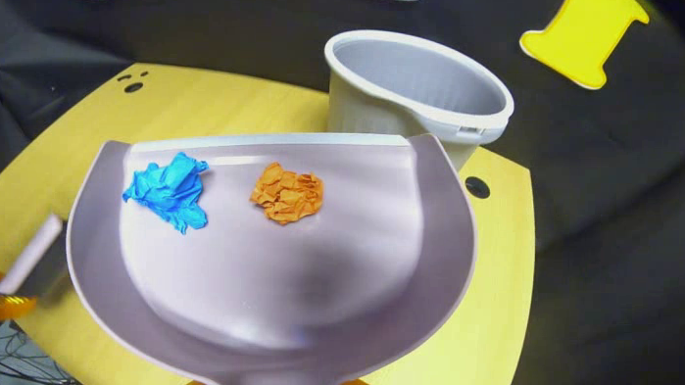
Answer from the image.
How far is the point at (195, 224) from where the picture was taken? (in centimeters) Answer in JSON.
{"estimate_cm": 15}
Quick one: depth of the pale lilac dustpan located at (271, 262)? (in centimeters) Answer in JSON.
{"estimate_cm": 15}
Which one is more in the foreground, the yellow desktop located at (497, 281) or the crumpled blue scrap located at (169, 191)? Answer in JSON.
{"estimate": "crumpled blue scrap"}
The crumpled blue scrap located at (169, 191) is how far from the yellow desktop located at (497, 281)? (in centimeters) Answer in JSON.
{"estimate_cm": 40}
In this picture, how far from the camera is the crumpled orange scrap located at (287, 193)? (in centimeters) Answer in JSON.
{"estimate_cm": 17}
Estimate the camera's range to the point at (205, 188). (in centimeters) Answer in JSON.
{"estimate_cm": 16}
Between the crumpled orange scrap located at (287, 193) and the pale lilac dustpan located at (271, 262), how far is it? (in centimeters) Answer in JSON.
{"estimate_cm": 4}
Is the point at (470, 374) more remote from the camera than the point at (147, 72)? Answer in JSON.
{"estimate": false}
